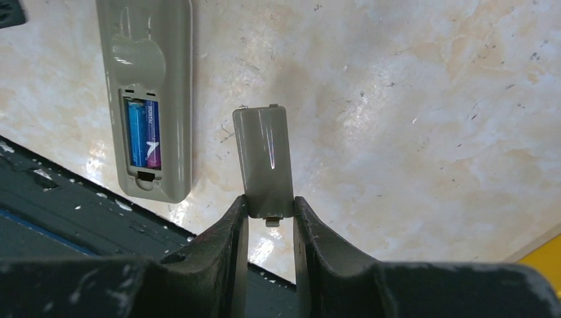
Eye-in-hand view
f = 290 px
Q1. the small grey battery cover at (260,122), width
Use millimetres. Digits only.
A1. 23

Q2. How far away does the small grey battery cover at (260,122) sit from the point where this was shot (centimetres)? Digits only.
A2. 12.5

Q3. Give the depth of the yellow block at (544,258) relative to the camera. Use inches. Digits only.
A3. 7.8

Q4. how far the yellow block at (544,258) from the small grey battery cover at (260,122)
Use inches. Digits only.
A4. 8.7

